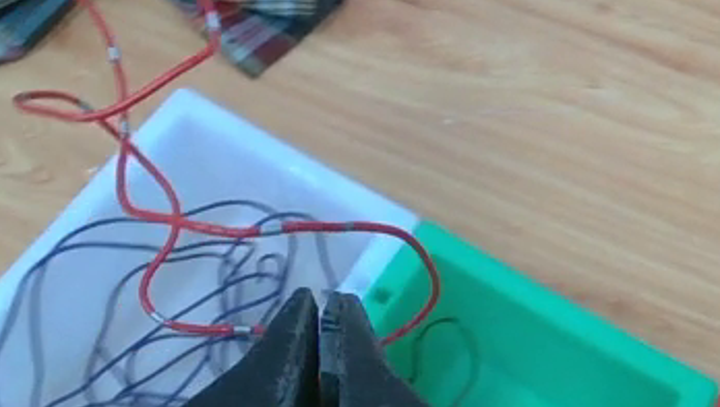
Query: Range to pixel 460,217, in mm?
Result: Approx. 427 mm.
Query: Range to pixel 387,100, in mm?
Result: Approx. 463 mm.
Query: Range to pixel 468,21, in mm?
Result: Approx. 484 mm.
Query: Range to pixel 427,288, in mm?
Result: Approx. 342 mm.
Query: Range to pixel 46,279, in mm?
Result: Approx. 346 mm.
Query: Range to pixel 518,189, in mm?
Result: Approx. 432 mm.
